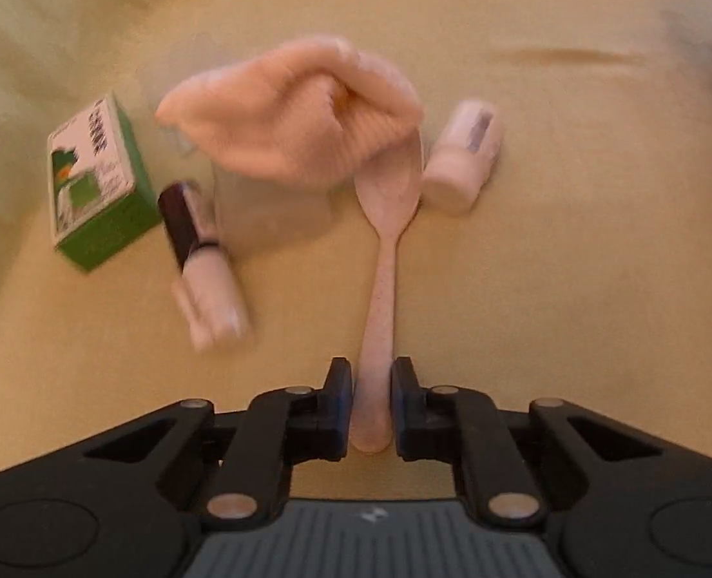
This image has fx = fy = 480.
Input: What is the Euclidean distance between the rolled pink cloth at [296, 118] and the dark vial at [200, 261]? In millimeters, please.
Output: My estimate is 69 mm.
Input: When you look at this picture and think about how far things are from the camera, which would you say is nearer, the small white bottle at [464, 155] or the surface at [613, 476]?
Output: It's the surface at [613, 476].
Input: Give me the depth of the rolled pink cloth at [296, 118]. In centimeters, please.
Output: The camera is 16.5 cm from the rolled pink cloth at [296, 118].
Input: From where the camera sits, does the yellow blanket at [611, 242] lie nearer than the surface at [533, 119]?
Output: Yes.
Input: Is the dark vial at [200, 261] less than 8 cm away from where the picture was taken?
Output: No.
